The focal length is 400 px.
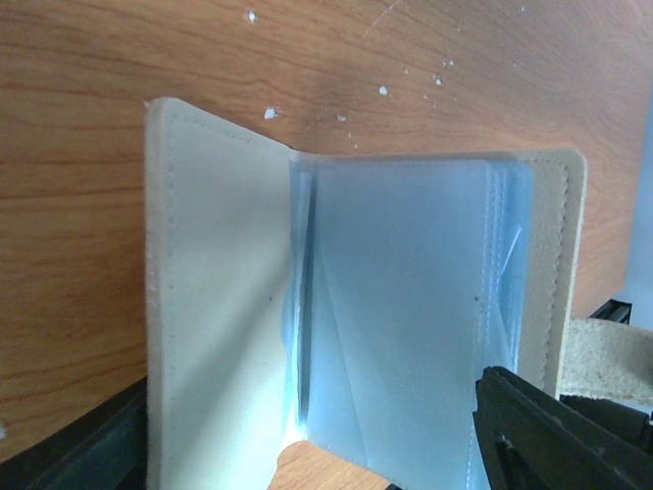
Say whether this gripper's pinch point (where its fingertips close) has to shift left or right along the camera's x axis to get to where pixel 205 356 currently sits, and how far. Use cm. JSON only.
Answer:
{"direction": "left", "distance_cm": 2.6}

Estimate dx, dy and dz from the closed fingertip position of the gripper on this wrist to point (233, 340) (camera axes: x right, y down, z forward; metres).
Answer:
(-0.023, -0.012, 0.000)

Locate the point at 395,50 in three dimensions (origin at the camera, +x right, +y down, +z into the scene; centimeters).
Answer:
(2.9, -7.9, 16.1)

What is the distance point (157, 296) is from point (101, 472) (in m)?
0.030

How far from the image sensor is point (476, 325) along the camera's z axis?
0.316 ft

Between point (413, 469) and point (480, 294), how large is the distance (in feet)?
0.176

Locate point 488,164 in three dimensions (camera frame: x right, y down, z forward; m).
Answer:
(0.038, -0.019, 0.092)

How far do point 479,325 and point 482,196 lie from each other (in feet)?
0.101

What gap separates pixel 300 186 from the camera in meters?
0.122

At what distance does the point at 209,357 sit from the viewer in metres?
0.086

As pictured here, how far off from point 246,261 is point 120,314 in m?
0.035

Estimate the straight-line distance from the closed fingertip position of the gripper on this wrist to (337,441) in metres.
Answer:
0.041

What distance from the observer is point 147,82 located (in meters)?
0.099

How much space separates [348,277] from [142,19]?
8.4 cm

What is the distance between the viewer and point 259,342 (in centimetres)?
10.8

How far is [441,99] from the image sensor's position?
0.617ft

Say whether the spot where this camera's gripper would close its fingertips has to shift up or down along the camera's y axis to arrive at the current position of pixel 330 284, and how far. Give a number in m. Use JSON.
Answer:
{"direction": "up", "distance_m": 0.023}

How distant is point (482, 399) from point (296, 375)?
5.9 cm

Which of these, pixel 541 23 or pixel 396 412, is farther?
pixel 541 23

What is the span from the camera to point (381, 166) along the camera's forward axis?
10.8 centimetres

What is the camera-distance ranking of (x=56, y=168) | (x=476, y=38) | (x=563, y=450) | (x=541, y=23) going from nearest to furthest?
1. (x=563, y=450)
2. (x=56, y=168)
3. (x=476, y=38)
4. (x=541, y=23)

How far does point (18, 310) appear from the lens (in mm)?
86

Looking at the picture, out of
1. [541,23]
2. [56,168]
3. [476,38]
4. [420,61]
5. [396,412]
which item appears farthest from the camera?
[541,23]

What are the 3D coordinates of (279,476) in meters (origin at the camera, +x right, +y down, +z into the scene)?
(-0.016, 0.084, 0.145)

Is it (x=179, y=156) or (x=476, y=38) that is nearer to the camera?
(x=179, y=156)

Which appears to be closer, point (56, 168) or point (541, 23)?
point (56, 168)

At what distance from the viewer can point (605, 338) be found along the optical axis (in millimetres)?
99
